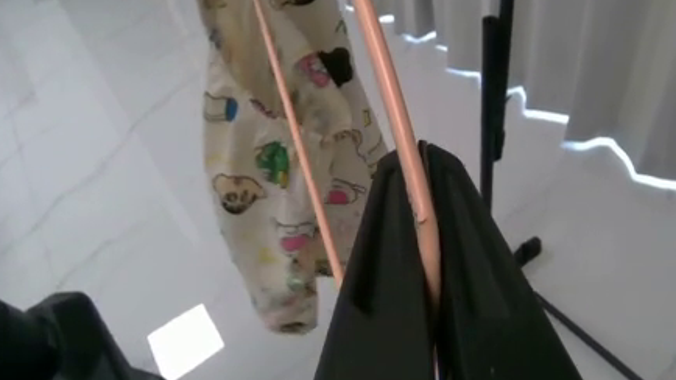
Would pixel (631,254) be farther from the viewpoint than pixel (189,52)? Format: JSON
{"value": false}
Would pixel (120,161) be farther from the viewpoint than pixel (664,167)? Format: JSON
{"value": true}
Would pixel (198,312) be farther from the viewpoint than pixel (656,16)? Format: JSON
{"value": true}
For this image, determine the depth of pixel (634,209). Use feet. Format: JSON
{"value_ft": 4.3}
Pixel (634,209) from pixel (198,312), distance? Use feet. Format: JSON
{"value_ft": 3.9}
